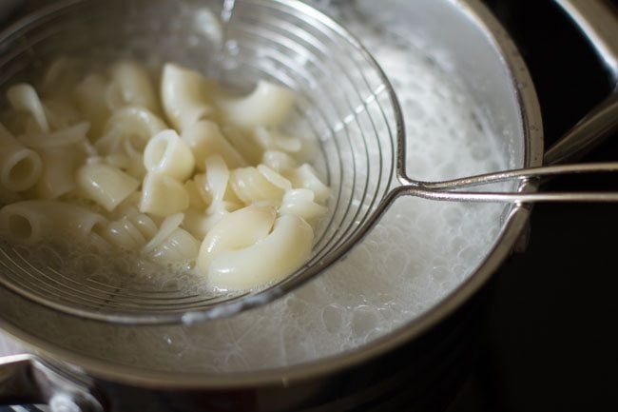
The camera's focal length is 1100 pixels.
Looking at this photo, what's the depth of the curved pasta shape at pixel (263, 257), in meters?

Approximately 0.345 m.

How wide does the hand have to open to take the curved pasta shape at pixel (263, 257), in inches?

About 0.5 in, judging by the image.

